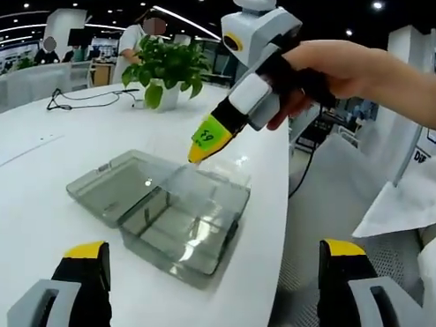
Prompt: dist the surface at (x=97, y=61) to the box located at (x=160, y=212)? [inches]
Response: About 199.3 inches

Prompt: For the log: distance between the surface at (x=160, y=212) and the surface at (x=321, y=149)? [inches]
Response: About 14.6 inches

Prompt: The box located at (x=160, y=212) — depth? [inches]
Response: About 10.0 inches

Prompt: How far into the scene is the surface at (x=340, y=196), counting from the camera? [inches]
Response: About 10.1 inches

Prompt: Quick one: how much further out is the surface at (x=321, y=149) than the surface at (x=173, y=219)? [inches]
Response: About 5.4 inches

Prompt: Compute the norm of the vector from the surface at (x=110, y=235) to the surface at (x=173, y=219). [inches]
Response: About 3.7 inches

